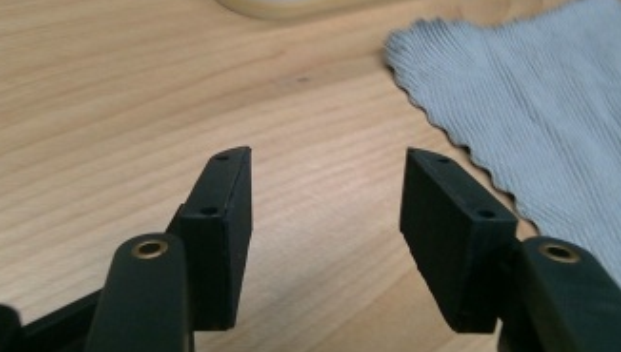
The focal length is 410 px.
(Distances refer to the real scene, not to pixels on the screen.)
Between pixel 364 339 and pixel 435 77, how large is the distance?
0.14 meters

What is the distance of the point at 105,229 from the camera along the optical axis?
0.13m

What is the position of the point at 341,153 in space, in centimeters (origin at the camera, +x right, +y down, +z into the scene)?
(1.3, -0.9, 17.0)

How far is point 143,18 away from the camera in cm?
19.4

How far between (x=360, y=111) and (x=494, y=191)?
66 millimetres

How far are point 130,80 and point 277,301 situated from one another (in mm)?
109

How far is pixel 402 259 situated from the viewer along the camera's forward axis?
14.7 cm

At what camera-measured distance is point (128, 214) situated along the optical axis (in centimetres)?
13.4

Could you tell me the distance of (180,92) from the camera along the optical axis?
0.558 feet

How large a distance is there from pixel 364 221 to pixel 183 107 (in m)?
0.09

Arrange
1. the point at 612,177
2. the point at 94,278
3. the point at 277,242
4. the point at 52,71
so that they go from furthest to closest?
1. the point at 612,177
2. the point at 52,71
3. the point at 277,242
4. the point at 94,278

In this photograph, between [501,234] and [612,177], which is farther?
[612,177]

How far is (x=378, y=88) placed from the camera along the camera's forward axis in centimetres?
20.0

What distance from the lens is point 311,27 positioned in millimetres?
218

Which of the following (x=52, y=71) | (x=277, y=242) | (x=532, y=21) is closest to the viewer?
(x=277, y=242)

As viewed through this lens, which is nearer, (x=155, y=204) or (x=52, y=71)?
(x=155, y=204)

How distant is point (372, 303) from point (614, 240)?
110 mm

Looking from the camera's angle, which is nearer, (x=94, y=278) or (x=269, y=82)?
(x=94, y=278)

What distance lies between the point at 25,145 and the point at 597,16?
1.175 feet

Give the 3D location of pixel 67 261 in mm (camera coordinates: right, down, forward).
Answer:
(-73, 26, 121)

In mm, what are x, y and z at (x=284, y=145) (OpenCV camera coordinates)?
(-11, -12, 166)

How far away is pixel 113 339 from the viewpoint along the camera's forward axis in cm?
5.2

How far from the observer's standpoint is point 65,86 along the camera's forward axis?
0.16m
